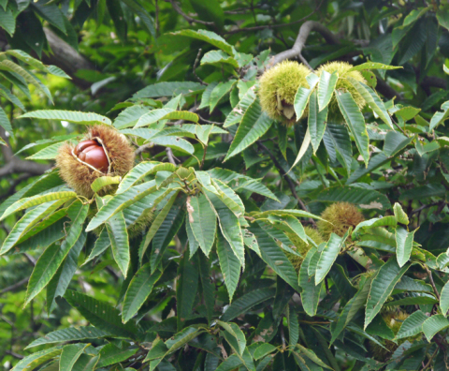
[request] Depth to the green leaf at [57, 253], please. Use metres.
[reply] Depth: 0.63m.
